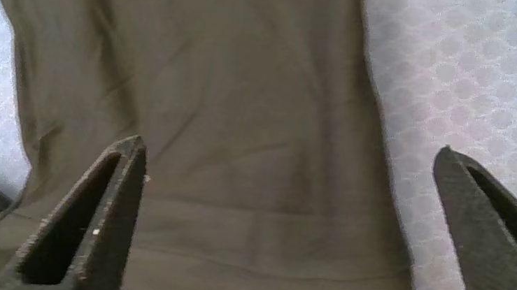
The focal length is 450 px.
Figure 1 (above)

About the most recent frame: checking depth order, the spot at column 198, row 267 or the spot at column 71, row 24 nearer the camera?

The spot at column 198, row 267

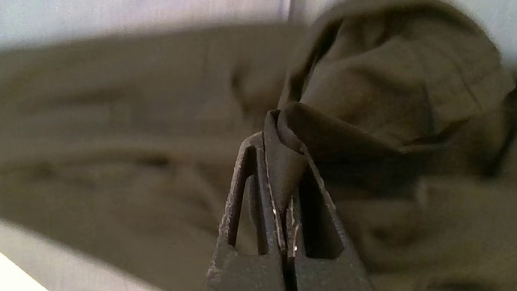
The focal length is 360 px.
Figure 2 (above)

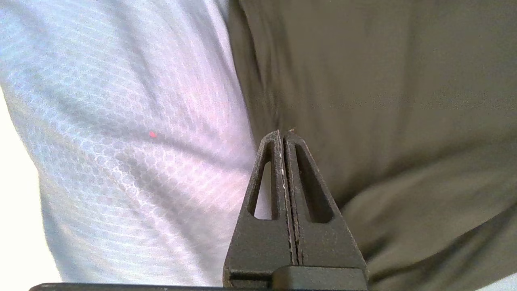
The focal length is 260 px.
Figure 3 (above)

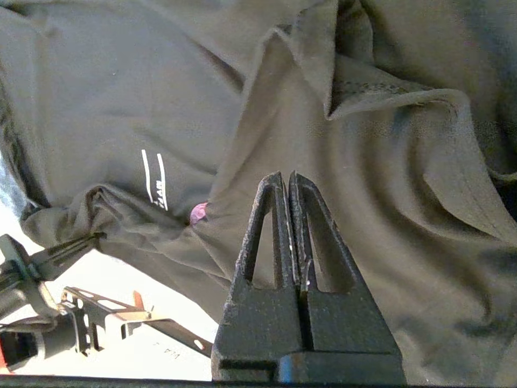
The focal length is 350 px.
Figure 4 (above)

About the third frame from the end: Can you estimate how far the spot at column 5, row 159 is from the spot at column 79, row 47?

126 mm

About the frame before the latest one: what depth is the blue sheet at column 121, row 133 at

191 mm

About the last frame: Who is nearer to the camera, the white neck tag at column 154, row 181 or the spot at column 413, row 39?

The spot at column 413, row 39

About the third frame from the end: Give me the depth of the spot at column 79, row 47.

310 mm

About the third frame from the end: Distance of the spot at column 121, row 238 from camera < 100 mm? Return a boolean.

False

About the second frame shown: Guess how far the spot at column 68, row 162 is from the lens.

293 mm

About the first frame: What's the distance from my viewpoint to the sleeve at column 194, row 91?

178 mm

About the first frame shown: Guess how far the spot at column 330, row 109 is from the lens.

160 mm

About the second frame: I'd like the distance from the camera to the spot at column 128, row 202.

265 mm

